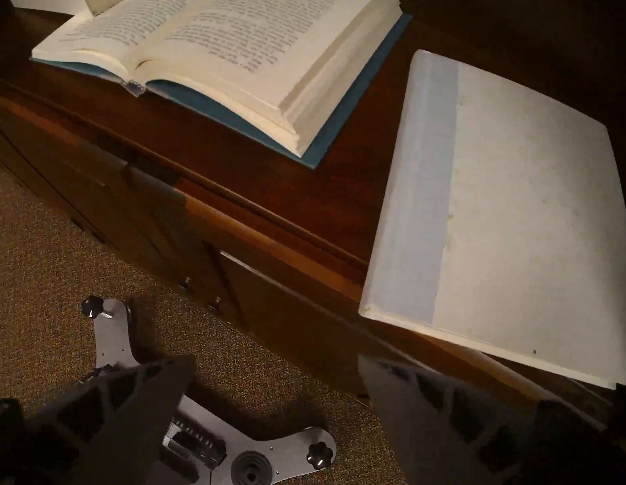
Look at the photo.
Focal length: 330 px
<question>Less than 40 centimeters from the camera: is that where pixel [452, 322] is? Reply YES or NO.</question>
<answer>YES.</answer>
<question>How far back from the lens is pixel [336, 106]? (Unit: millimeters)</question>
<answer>265 millimeters.</answer>
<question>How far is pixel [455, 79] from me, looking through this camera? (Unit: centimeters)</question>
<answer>27 centimeters.</answer>
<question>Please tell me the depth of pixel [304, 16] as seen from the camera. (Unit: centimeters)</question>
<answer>25 centimeters.</answer>
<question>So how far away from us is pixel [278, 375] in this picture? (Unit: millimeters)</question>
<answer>879 millimeters.</answer>
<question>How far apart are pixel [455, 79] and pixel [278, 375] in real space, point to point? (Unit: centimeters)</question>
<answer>82 centimeters.</answer>
